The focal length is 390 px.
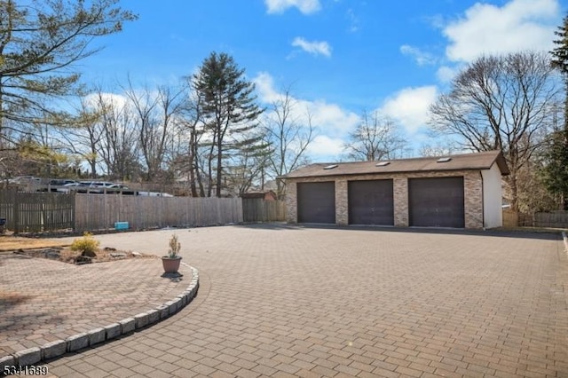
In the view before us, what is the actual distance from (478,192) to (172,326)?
18.9 metres

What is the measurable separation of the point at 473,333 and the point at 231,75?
3146cm

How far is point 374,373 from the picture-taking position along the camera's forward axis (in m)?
3.43

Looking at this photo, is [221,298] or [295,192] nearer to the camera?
[221,298]

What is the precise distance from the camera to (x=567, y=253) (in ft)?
37.2

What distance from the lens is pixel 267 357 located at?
3.79 meters

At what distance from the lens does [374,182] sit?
77.3 feet

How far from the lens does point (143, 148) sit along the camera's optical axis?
37.6 metres

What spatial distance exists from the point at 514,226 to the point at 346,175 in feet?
35.2

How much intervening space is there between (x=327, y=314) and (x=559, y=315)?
10.1ft

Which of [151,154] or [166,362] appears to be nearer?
[166,362]

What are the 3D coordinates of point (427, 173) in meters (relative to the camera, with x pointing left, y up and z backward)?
(-7.78, 0.84, -21.44)

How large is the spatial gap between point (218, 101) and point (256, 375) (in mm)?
31492

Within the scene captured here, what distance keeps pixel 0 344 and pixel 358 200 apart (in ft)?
71.3

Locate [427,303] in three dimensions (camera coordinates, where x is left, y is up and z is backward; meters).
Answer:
(-2.09, -1.68, -5.76)

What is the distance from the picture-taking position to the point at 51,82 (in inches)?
520

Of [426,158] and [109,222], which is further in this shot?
[426,158]

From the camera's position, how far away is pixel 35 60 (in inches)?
466

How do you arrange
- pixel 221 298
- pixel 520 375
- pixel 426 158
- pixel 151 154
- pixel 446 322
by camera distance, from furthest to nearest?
pixel 151 154
pixel 426 158
pixel 221 298
pixel 446 322
pixel 520 375

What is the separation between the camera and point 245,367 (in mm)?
3551

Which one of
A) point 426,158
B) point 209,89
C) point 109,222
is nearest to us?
point 109,222

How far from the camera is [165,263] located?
24.4ft

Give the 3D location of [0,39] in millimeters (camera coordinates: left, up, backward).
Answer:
(8788, 4635, -12234)
